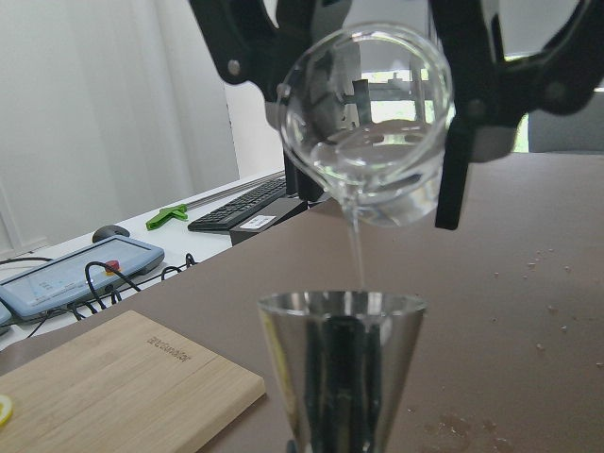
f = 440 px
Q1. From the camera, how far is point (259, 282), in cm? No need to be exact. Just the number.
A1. 62

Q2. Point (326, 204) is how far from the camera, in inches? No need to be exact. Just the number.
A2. 36

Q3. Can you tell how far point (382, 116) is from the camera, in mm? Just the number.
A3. 143

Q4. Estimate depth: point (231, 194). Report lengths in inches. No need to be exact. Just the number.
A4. 58

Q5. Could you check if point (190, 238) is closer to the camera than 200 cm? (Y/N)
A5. Y.

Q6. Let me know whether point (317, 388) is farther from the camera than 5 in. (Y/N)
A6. N.

